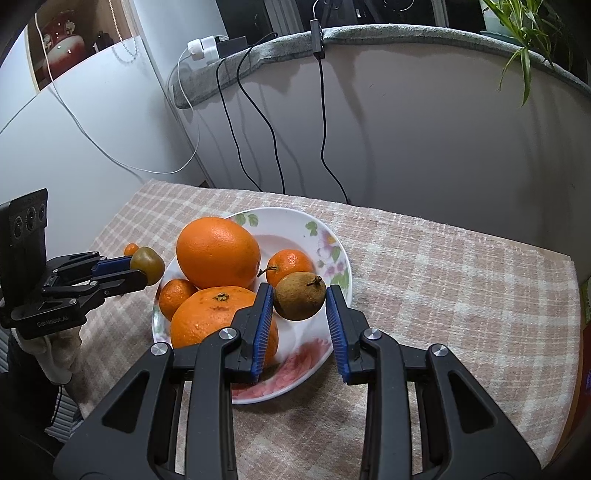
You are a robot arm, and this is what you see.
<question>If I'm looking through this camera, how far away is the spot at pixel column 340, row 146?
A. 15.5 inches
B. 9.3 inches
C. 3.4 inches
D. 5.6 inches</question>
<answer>A. 15.5 inches</answer>
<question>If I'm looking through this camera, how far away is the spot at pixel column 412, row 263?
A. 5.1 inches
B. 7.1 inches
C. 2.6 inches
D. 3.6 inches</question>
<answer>B. 7.1 inches</answer>
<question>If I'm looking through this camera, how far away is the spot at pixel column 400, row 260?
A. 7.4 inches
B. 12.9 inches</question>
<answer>A. 7.4 inches</answer>
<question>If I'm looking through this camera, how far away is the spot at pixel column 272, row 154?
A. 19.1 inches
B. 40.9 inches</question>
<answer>A. 19.1 inches</answer>
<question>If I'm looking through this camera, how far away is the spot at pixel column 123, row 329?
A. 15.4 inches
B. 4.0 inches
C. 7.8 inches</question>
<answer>C. 7.8 inches</answer>
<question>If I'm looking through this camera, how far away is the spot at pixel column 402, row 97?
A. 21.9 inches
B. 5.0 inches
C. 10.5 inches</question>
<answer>C. 10.5 inches</answer>
